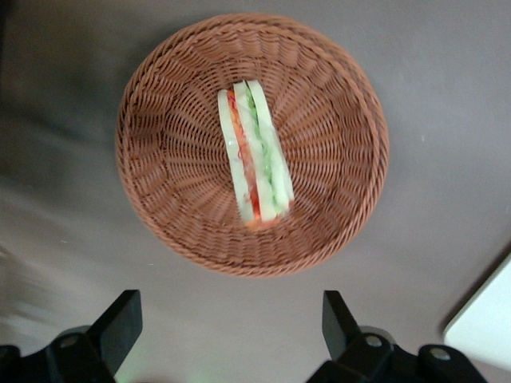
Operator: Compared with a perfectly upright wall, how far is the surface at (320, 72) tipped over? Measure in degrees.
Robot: 30
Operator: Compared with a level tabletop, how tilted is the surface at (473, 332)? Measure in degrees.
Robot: 3
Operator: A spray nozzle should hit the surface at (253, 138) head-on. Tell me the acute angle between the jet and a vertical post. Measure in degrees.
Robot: 45
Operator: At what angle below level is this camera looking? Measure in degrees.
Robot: 65
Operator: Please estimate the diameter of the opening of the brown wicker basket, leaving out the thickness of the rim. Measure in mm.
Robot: 273
